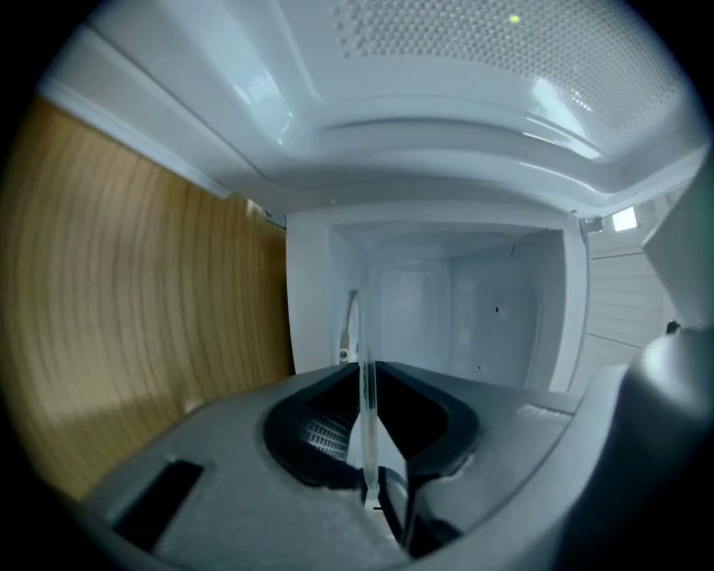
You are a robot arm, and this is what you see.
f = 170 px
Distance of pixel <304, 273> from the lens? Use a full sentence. Pixel <304, 273> lies at roughly 9.6 cm from the camera.
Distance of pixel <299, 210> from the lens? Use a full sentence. Pixel <299, 210> lies at roughly 9.2 cm from the camera.
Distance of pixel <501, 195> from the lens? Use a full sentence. Pixel <501, 195> lies at roughly 7.9 cm from the camera.
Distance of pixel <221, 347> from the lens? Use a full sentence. Pixel <221, 347> lies at roughly 7.5 cm from the camera.
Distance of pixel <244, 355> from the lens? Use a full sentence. Pixel <244, 355> lies at roughly 9.0 cm from the camera.
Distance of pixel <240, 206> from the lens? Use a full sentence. Pixel <240, 206> lies at roughly 8.5 cm from the camera.
